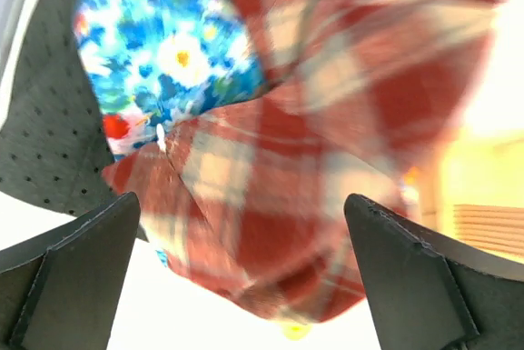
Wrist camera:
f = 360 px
Along the gripper's pointing direction, would the blue floral garment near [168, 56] lie beyond a 9.8cm advance?
A: Yes
B: No
A
In this wrist-cam shot, is the blue floral garment on the left or the right side of the fingers?
A: right
B: left
B
Am I, at my fingertips, closer than 30cm to the red cloth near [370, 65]?
A: No
B: Yes
B
How far does the dark grey dotted fabric skirt sit to either side of the jaws?
A: right: 16.4cm
B: left: 16.4cm
B
